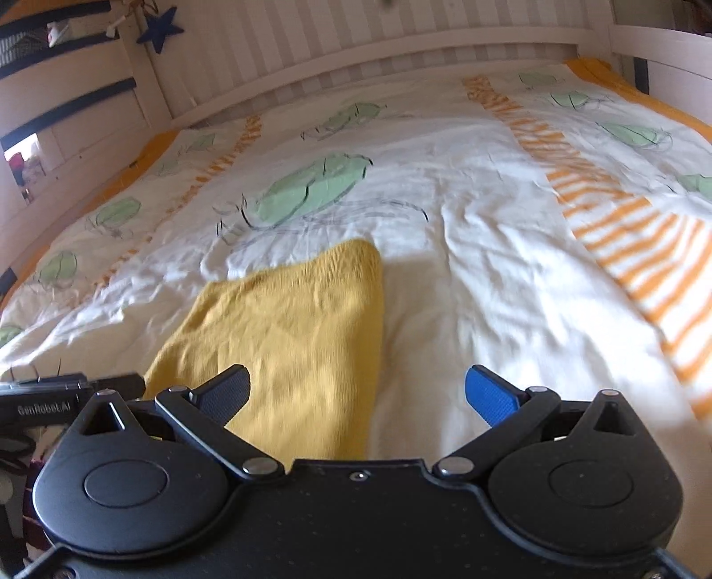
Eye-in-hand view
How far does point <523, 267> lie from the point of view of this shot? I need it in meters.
Depth: 0.252 m.
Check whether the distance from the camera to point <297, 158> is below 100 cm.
Yes
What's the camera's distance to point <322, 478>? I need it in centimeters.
It's about 5.5 cm away.
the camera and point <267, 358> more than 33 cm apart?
No
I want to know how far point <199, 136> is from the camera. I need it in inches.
That's 43.4 in.
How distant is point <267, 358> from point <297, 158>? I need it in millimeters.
Around 623 mm.
